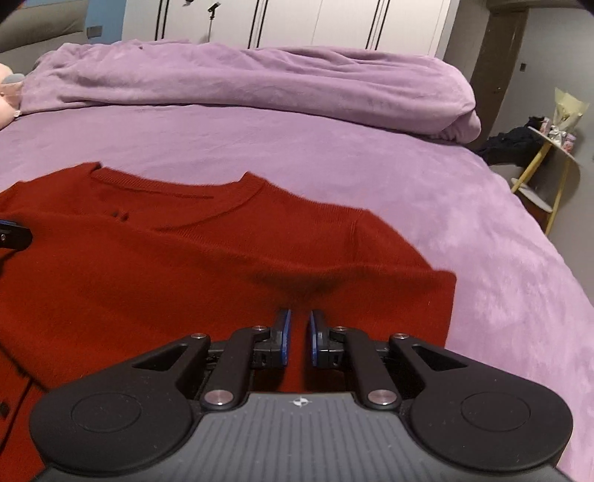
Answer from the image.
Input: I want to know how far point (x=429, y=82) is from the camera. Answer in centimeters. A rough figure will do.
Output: Roughly 52 centimeters from the viewpoint.
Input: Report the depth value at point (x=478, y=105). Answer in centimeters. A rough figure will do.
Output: Roughly 238 centimeters.
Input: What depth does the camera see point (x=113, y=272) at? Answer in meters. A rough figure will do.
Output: Estimated at 0.13 meters.
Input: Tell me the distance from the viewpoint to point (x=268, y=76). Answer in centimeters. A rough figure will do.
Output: Around 48 centimeters.
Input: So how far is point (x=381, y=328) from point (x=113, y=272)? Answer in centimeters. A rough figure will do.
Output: Approximately 16 centimeters.
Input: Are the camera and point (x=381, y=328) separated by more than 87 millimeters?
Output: yes
